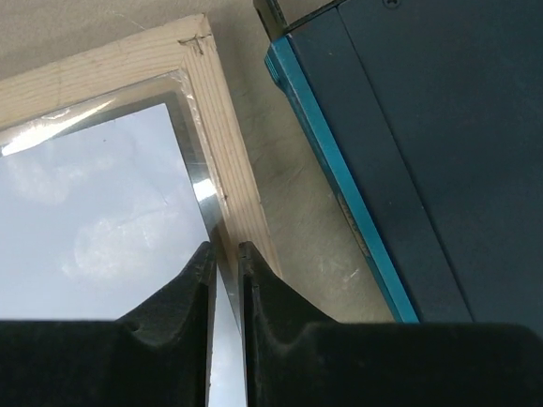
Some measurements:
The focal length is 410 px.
How far away does the point at column 285, row 38 sit from the point where this was shot (millimeters)? Digits only.

115

Which is farther from the spot the photo was taken from, the point at column 505, row 177 or the point at column 146, row 288?

point at column 146, row 288

Which of these two is further from the camera: the point at column 161, row 67, the point at column 287, row 48?

point at column 161, row 67

100 millimetres — is the point at column 75, row 180 closer than that to the camera? Return a boolean.

False

Camera-to-point at column 350, row 115 range (millimeters)? Digits only.

121

How far is the point at column 75, row 180 from the point at column 287, row 48 (millimeters)? Digits only.

100

